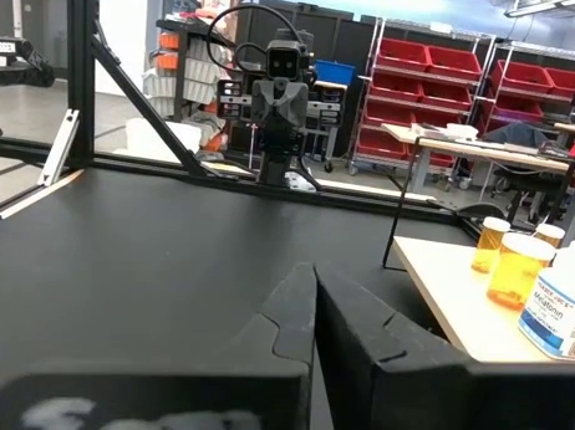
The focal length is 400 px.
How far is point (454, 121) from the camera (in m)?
4.365
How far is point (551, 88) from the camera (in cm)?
432.4
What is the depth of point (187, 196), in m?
0.678
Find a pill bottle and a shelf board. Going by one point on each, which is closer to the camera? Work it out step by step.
Pill bottle: at (495, 225), depth ≈ 45.5 cm
Shelf board: at (434, 77), depth ≈ 420.1 cm
Compare the depths: 45.5 < 420.1
Closer to the camera: pill bottle
